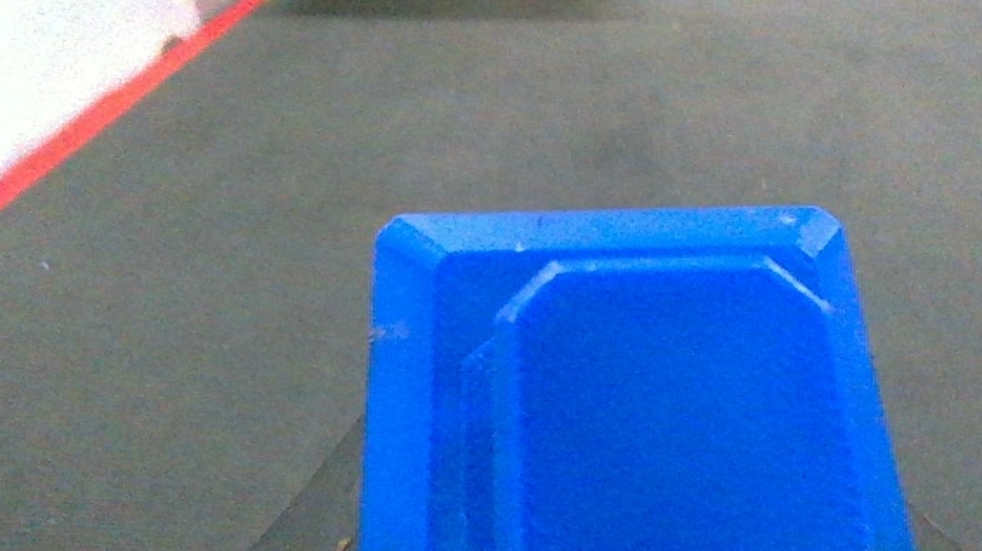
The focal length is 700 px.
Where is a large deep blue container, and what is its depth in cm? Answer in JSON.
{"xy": [627, 434], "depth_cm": 6.3}
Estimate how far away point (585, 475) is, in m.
0.062
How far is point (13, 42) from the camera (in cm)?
66.5
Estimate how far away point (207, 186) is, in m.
0.621
